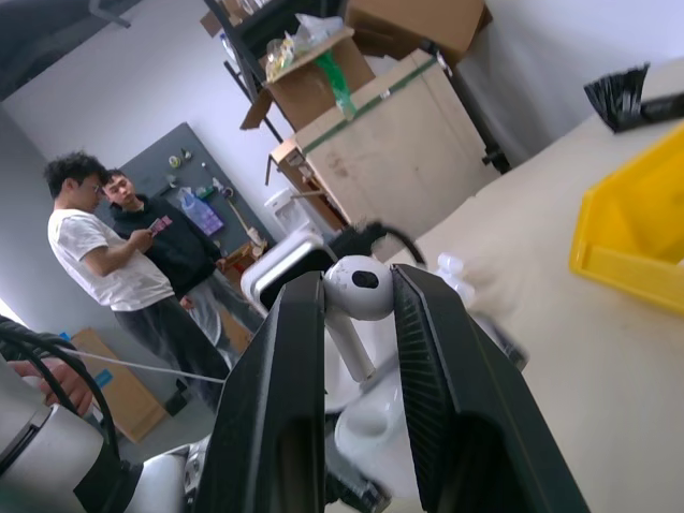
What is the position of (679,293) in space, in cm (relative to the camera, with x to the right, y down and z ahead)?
(20.3, 2.2, 25.5)

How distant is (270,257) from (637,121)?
0.586m

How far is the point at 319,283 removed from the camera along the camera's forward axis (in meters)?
0.093

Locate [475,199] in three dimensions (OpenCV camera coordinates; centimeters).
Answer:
(23.1, -10.0, 73.9)

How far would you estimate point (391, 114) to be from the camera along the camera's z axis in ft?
3.298

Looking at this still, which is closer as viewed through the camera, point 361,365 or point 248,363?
point 248,363

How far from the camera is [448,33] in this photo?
0.980 metres

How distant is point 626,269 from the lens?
0.953 ft

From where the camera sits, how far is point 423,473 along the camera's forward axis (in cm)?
6.9

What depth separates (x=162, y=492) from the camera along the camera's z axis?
28.7 cm

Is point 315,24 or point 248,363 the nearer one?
point 248,363

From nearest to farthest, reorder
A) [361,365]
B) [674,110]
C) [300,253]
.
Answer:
[361,365], [300,253], [674,110]

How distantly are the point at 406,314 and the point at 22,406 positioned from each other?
0.276 m

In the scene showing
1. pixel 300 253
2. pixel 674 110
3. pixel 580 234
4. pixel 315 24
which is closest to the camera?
pixel 300 253

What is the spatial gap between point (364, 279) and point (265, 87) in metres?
1.035

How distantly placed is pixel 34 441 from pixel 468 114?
3.381 ft

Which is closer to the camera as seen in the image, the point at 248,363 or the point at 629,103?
the point at 248,363

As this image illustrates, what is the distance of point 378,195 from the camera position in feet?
3.450

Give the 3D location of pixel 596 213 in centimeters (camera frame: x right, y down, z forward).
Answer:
(19.4, -3.3, 32.2)

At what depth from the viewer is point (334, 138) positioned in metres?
1.011

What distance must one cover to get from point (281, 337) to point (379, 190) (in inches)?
39.39

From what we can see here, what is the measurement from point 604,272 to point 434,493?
306 mm

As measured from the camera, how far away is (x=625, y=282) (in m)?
0.295
